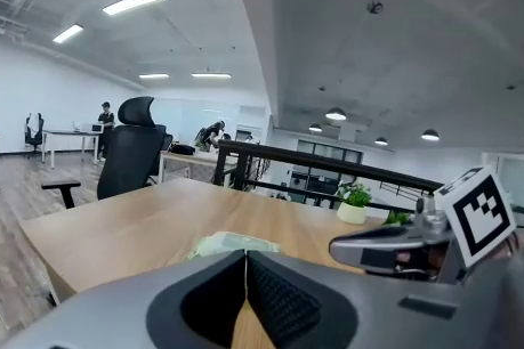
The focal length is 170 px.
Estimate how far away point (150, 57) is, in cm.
476.5
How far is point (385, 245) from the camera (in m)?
0.128
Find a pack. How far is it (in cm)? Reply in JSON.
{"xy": [234, 243], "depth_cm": 30.2}
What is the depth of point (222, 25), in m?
3.298
